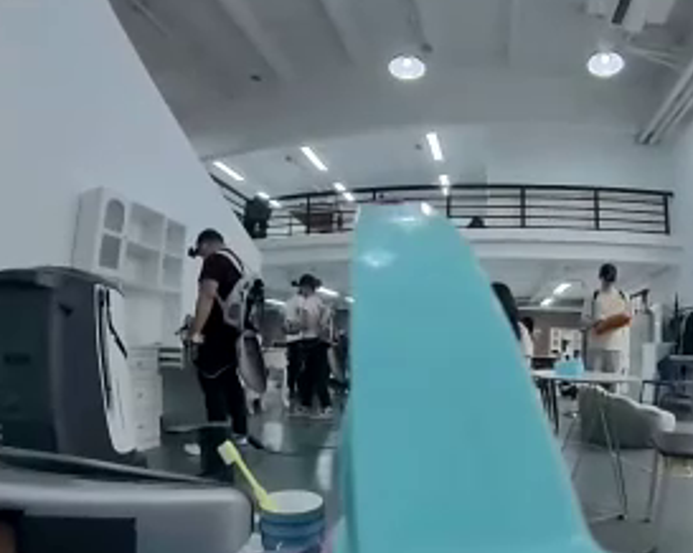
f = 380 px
Operator: How far is point <402, 67> from me, looking through this camera (feet)? Number only.
Robot: 17
Operator: For this image, determine the depth of point <288, 41>. Report lengths in feet. Number only.
Robot: 17
Operator: Which of these is closer to the viewer: point <623, 219> or point <184, 138>?
Robot: point <184, 138>
Operator: Work out how far point <402, 67> is from point <288, 41>. Report lengths in feet. Number only.
Robot: 5
Operator: how far is it point <295, 173> to point <623, 219>
Report lengths in feet. Number only.
Robot: 17
Operator: How far does point <295, 173> lie from the point of view of this shot (feet)? Number only.
Robot: 22
Operator: Looking at this photo, what's the depth of point <503, 133> (feet)? Number only.
Robot: 18
